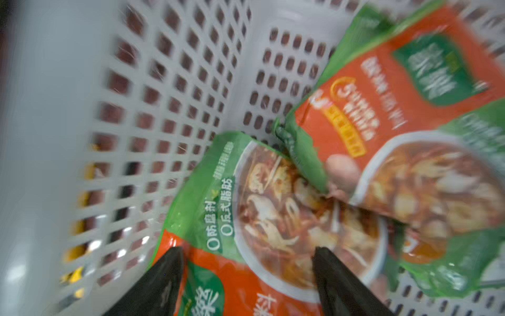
* **finger-to-packet @ [234, 207] gap (cm):** 2.6
* **gripper advance to level with the grey perforated basket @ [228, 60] (cm):** 8.1
* **jaw tip to the bag @ [393, 138] distance (cm):** 10.3
